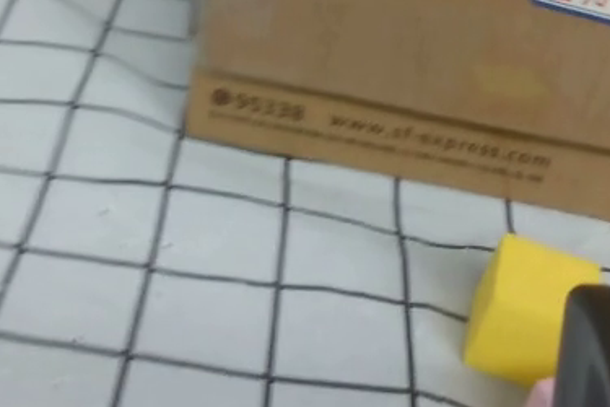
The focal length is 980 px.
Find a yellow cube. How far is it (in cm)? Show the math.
Location: (529, 277)
Endpoints: (505, 377), (551, 250)
Size in pixels = sqrt((551 - 505)^2 + (377 - 250)^2) = 135 px
Physical size ≈ 4.8 cm
Distance = focal length * physical size / size in pixels = 980 * 4.8 / 135 = 34.8 cm
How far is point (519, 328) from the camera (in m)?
0.34
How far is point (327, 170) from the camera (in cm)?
43.1
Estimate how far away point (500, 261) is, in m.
0.35
